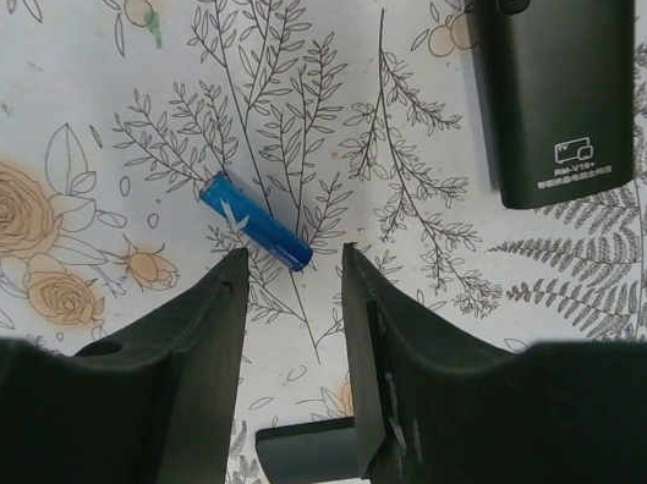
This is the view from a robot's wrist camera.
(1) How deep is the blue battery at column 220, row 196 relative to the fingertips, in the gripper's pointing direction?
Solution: roughly 2.0cm
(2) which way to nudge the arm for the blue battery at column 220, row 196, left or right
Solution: left
